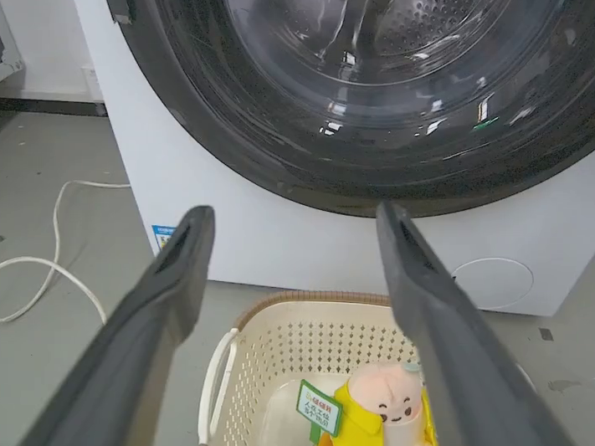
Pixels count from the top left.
- depth reading for the surface at <274, 433>: 51 cm
- sensor-to-surface at <371, 172> distance: 42 cm
- depth at the surface at <28, 91>: 113 cm
- the surface at <309, 358> camera range: 53 cm
- the surface at <356, 271> distance to camera: 59 cm
- the surface at <168, 170> camera distance: 51 cm
- straight-line distance the surface at <530, 277> to the surface at <356, 271>: 23 cm
